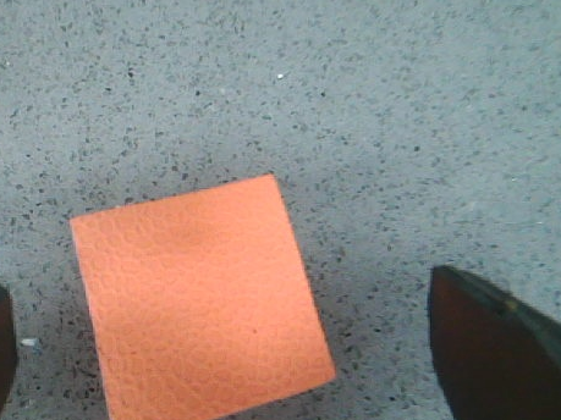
I'm about to grab the orange cube. How wide is it (cm)? Leave out the unit.

5.8

depth from camera for the orange cube
In cm, please. Leave out the unit.

15.6

